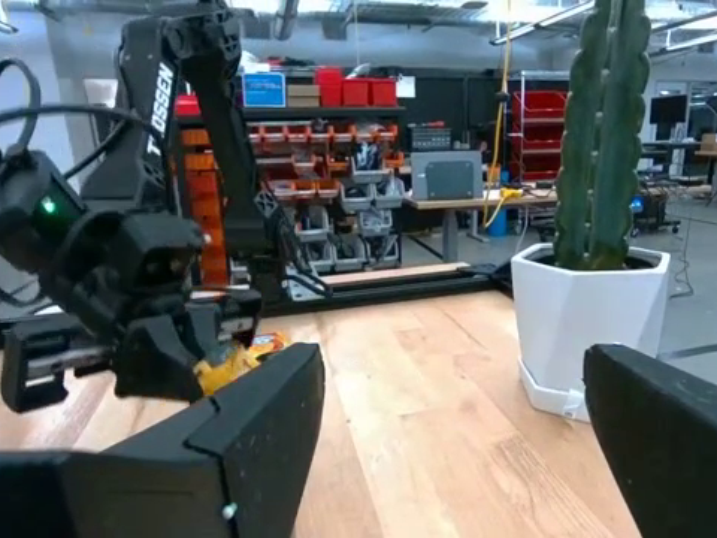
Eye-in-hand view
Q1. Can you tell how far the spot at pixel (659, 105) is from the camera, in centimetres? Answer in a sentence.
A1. Seen from the camera, the spot at pixel (659, 105) lies at a depth of 429.0 centimetres.

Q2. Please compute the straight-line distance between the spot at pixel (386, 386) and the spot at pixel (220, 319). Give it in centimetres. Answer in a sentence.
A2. A straight line from the spot at pixel (386, 386) to the spot at pixel (220, 319) would be 19.7 centimetres long.

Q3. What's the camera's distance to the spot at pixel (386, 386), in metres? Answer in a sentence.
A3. Seen from the camera, the spot at pixel (386, 386) lies at a depth of 0.503 metres.

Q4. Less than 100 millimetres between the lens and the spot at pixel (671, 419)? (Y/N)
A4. Y

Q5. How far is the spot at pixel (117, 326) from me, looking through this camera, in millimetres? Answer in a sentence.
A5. The depth of the spot at pixel (117, 326) is 329 millimetres.

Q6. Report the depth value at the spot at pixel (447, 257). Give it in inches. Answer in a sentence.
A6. The estimated depth of the spot at pixel (447, 257) from the camera is 108.3 inches.

